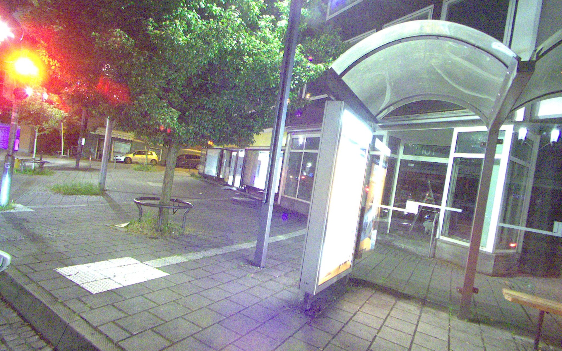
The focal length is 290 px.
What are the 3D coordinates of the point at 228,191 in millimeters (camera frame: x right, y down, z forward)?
(-2962, 445, 15974)

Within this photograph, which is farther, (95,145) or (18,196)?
(95,145)

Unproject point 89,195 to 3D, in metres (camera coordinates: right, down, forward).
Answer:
(-6.29, 0.38, 9.43)

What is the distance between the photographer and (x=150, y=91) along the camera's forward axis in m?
4.46

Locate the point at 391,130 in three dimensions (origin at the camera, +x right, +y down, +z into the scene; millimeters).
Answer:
(3065, -1444, 8134)

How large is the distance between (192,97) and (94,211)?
4111 mm

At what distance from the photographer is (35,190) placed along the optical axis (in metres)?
9.13

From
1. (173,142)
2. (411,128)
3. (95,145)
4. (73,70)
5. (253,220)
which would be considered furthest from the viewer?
(95,145)

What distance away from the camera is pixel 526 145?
6612 mm

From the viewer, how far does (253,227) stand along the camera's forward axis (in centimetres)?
762

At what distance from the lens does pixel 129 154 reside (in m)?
28.1

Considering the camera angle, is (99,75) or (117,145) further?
(117,145)

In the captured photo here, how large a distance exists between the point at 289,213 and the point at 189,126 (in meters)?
5.95

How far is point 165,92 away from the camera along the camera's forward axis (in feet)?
18.3

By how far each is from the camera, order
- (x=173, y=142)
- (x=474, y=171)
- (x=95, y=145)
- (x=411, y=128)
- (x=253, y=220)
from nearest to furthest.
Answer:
(x=173, y=142)
(x=411, y=128)
(x=253, y=220)
(x=474, y=171)
(x=95, y=145)

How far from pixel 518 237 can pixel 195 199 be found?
1009 centimetres

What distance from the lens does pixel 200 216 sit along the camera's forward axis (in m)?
8.17

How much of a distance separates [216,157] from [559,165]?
784 inches

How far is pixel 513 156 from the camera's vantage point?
5967mm

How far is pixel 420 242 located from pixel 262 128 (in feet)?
17.3

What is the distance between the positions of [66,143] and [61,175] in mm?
20685

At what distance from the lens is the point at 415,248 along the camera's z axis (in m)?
7.18

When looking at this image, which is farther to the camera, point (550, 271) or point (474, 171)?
point (474, 171)
